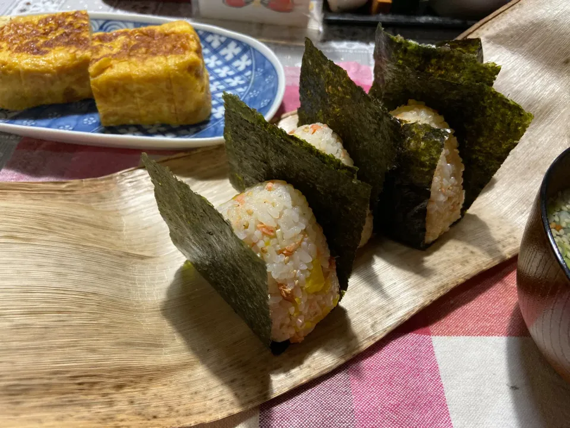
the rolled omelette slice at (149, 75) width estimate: 8 cm
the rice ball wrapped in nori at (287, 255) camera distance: 26 cm
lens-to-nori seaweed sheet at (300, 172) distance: 27 cm
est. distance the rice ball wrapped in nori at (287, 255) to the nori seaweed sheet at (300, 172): 4 cm
